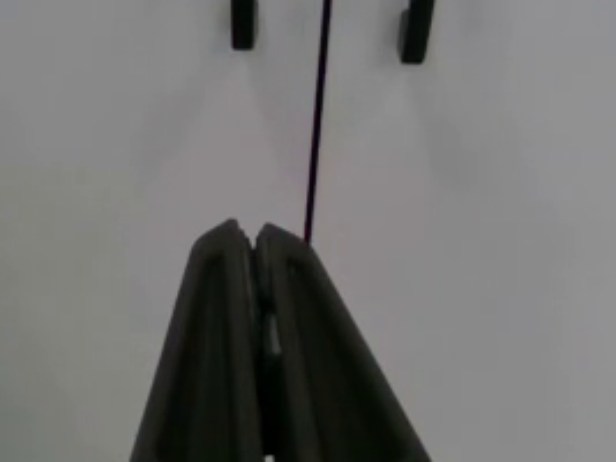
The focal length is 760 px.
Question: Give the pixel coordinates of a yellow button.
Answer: no yellow button in this image

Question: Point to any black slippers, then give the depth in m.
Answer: black slippers not found

